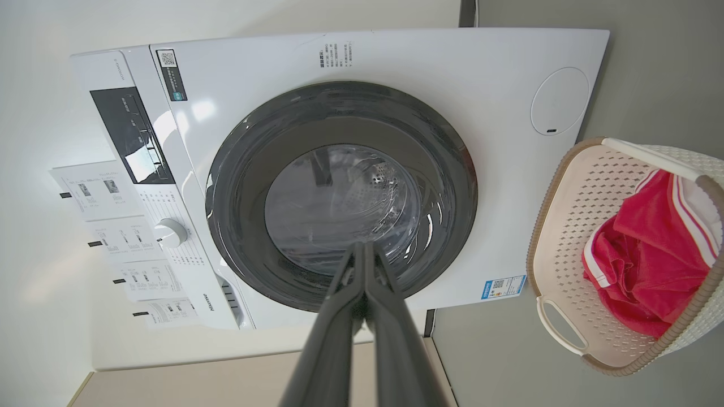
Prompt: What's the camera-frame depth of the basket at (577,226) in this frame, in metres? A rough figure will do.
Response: 0.47 m

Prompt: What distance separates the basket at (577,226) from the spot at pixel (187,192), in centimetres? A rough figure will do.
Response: 72 cm

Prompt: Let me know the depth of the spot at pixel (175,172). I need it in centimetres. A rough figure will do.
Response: 53 cm

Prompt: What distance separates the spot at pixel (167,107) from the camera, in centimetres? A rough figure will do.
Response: 48 cm

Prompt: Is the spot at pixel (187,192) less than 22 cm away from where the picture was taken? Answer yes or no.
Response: No

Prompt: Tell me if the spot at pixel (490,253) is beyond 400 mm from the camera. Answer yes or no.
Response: Yes

